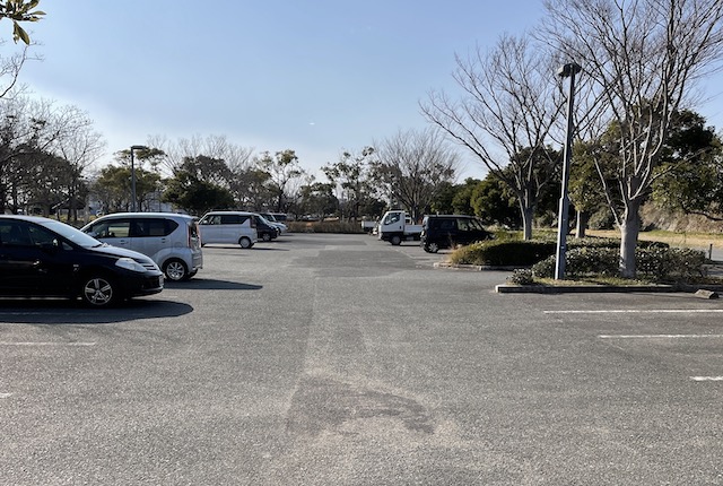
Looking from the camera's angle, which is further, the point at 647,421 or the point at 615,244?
the point at 615,244

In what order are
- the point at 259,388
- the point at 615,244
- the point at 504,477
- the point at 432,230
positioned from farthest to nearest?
the point at 432,230 > the point at 615,244 > the point at 259,388 > the point at 504,477

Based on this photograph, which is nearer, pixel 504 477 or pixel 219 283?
pixel 504 477

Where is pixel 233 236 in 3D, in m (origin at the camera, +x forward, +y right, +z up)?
(24.30, -6.25, 0.30)

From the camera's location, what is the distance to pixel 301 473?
3.12 m

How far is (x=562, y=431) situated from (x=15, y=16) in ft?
18.4

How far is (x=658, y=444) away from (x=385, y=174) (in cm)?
3936

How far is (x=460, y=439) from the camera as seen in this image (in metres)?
3.62

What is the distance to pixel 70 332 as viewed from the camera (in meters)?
6.59

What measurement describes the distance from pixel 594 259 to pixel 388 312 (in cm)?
654

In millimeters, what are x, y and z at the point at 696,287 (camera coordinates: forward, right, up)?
(10938, 7346, -979)

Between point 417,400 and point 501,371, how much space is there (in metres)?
1.28

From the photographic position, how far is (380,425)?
3.85m

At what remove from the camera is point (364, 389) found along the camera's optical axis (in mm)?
4660

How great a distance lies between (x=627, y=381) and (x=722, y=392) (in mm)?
790

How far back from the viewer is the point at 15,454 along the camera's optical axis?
3.28m

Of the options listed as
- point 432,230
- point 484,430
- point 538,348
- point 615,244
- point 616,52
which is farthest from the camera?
point 432,230

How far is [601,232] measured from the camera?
44312 millimetres

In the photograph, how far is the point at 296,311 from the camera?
8.33m

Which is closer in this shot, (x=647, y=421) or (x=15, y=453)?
(x=15, y=453)

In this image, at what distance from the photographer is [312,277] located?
42.9 feet

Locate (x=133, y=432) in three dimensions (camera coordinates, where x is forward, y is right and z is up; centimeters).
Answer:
(365, -167, -139)

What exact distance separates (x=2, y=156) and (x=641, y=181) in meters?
23.0
